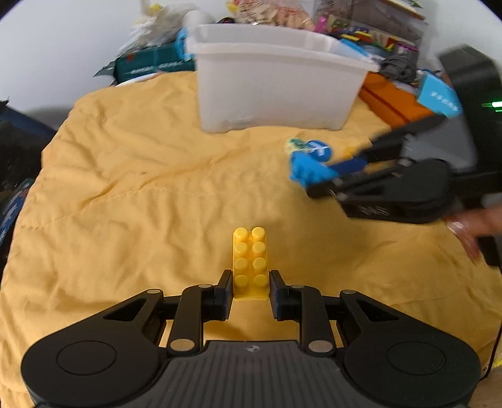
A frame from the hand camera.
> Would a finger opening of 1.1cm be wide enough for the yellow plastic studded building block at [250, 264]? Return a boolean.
false
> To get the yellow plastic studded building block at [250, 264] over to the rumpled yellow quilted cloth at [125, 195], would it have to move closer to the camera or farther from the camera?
farther
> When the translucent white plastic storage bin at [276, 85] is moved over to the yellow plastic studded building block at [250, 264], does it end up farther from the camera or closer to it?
closer
